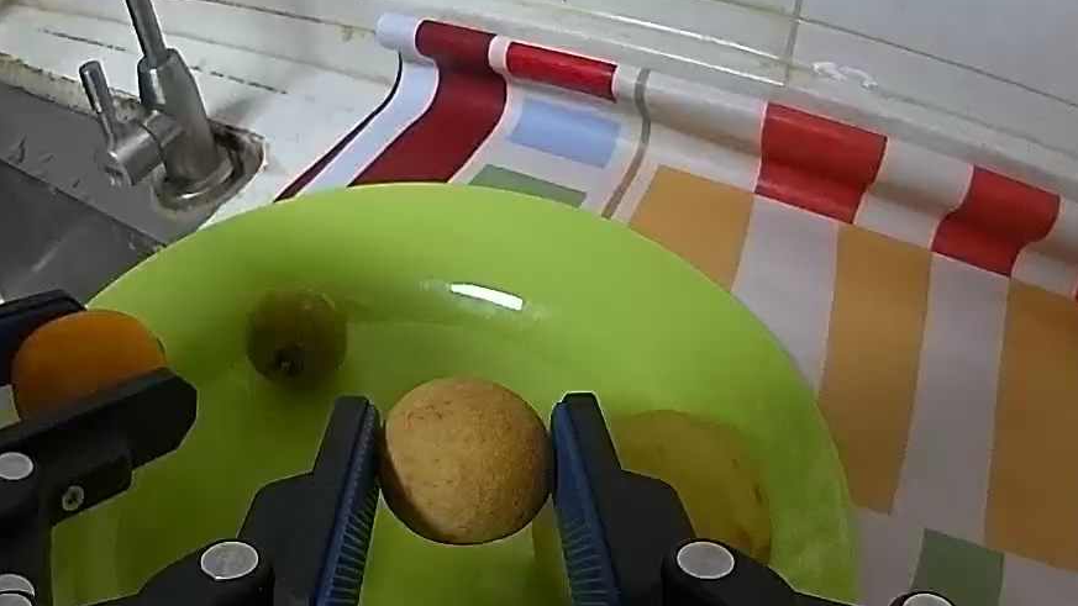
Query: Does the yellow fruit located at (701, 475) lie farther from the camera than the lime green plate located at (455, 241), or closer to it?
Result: closer
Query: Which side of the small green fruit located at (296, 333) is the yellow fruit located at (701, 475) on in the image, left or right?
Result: right
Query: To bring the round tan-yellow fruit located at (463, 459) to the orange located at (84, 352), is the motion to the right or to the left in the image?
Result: left
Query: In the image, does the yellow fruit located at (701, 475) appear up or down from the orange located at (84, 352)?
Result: down
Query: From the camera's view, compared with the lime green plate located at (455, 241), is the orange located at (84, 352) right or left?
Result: left
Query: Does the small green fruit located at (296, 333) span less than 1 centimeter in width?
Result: No
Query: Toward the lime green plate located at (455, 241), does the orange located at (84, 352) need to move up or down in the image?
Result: up
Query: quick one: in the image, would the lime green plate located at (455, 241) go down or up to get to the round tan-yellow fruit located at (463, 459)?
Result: down
